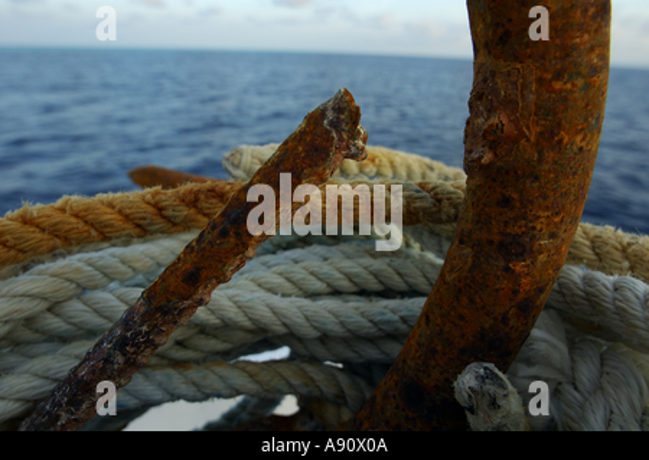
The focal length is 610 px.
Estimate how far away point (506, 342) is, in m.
0.444
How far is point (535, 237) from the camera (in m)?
0.407
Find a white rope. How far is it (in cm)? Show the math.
Location: (489, 400)
Edges: (463, 371), (519, 430)
Size in the image = √((519 − 463)² + (430 − 371)²) = 81 px
Actual size ≈ 5.6 cm
Distance = focal length × actual size ÷ size in the image = 610 × 5.6 ÷ 81 = 42.2 cm
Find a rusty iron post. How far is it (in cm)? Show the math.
Location: (202, 266)
Edges: (35, 430), (358, 107)
Size in the image = √((358 − 35)² + (430 − 107)²) = 457 px
Actual size ≈ 30.1 cm
Distance = focal length × actual size ÷ size in the image = 610 × 30.1 ÷ 457 = 40.2 cm
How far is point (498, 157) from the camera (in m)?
0.400
